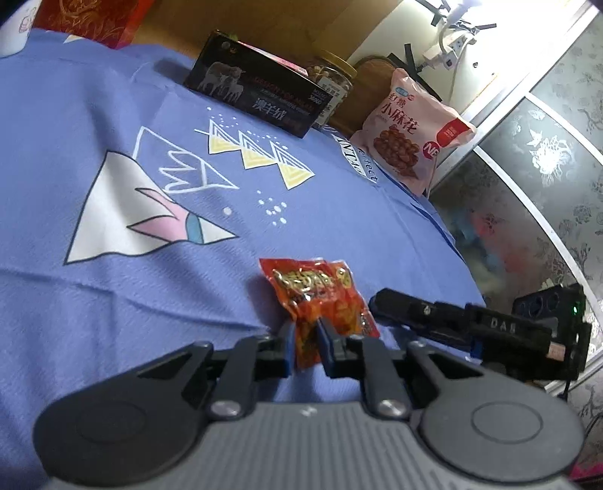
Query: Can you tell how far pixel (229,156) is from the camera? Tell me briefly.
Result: I'd estimate 0.235 m.
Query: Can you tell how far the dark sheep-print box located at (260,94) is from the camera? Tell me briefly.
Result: I'd estimate 0.333 m.
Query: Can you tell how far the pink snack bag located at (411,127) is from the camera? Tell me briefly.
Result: I'd estimate 0.544 m.
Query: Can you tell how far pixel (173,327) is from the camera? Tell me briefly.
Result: I'd estimate 0.115 m.
